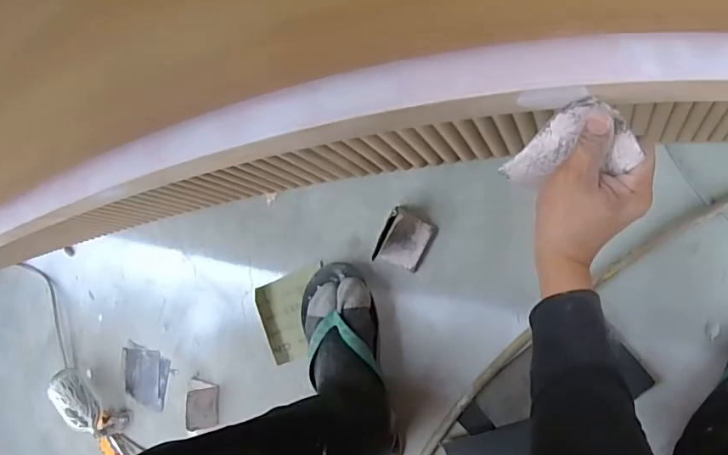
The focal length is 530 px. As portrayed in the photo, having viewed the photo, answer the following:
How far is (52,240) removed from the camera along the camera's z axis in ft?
2.964

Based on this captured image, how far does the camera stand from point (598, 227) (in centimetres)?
36.4

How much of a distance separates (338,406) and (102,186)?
36.7 centimetres

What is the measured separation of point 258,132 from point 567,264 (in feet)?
0.857

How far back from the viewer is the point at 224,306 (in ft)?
2.496

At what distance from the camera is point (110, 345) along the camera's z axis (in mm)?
863

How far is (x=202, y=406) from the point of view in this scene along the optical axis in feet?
2.478

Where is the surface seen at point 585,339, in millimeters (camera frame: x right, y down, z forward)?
(161, 80, 352)

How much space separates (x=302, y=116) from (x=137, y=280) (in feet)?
1.910

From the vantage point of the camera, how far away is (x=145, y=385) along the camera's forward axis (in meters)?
0.833

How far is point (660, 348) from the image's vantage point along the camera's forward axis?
1.764ft

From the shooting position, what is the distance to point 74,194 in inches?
19.84

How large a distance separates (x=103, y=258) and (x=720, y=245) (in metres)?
0.957

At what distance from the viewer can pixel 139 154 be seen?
1.479ft

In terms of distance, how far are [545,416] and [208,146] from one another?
0.348 meters

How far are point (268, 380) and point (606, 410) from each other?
1.712 feet

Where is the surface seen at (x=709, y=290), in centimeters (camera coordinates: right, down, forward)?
(40.3, 6.3, 51.9)

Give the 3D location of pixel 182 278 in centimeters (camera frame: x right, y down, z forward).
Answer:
(-29.1, 7.0, 80.0)
